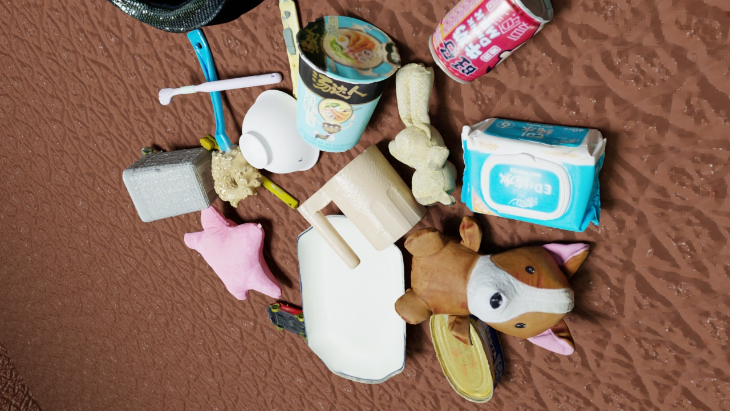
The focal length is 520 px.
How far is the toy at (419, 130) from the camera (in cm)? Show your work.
Edge pixels: (401, 67), (432, 204)
Physical size across the view ~ 15.3 cm
Size in pixels = sqrt((432 - 401)**2 + (204 - 67)**2) = 140 px
Distance = focal length * physical size / size in pixels = 520 * 15.3 / 140 = 56.8 cm
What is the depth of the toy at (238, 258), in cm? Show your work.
Edge pixels: (201, 211), (280, 297)
Physical size across the view ~ 19.4 cm
Size in pixels = sqrt((280 - 201)**2 + (297 - 211)**2) = 117 px
Distance = focal length * physical size / size in pixels = 520 * 19.4 / 117 = 86.2 cm
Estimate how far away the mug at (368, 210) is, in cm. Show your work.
Edge pixels: (325, 242), (401, 179)
Physical size across the view ~ 12.0 cm
Size in pixels = sqrt((401 - 325)**2 + (242 - 179)**2) = 99 px
Distance = focal length * physical size / size in pixels = 520 * 12.0 / 99 = 63.0 cm
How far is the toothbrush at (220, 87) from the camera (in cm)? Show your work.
Edge pixels: (158, 98), (282, 77)
Physical size across the view ~ 16.9 cm
Size in pixels = sqrt((282 - 158)**2 + (98 - 77)**2) = 126 px
Distance = focal length * physical size / size in pixels = 520 * 16.9 / 126 = 69.7 cm
